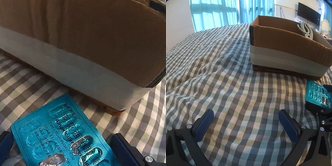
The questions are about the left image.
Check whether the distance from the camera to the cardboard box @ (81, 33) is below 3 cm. No
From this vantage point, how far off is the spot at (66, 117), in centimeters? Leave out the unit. 10.5
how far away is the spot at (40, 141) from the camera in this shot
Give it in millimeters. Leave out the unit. 87
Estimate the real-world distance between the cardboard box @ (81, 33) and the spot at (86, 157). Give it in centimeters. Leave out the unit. 9.0
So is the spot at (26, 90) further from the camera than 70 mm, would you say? Yes
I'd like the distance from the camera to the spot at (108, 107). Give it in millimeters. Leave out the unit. 111
